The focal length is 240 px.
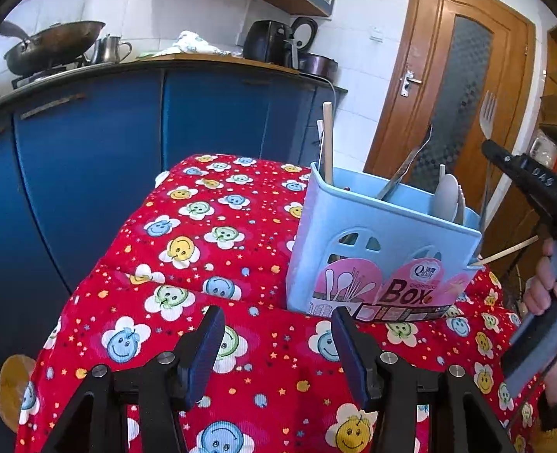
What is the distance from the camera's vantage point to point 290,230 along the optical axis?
0.928ft

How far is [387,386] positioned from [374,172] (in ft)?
5.170

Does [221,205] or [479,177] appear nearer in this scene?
[221,205]

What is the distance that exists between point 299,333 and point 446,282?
0.141m

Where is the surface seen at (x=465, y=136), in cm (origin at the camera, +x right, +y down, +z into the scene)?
(111.1, -57.5, 103.9)

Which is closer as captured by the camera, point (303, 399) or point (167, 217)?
point (303, 399)

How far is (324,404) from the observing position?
12.6cm

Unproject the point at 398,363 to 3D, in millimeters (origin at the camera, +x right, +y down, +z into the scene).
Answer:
(42, 47, 66)

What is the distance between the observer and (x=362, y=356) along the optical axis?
0.242 ft

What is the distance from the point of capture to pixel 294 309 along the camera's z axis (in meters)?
0.199

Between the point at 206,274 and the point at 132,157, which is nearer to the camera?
the point at 206,274

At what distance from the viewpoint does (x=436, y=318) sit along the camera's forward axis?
0.675ft

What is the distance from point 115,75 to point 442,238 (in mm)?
619

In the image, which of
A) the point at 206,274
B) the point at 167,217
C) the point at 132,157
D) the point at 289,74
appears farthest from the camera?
the point at 289,74

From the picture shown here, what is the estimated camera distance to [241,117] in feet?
2.560

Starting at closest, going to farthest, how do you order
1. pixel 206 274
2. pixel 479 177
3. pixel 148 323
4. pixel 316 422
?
pixel 316 422, pixel 148 323, pixel 206 274, pixel 479 177

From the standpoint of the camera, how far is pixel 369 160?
144.3cm

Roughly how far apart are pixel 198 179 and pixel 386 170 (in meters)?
1.379

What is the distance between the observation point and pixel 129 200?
1.816 feet

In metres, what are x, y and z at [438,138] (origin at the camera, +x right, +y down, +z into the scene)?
(0.959, -0.559, 1.148)

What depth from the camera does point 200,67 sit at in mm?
528

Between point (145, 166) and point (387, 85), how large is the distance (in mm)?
1404

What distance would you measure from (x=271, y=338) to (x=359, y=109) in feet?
5.137
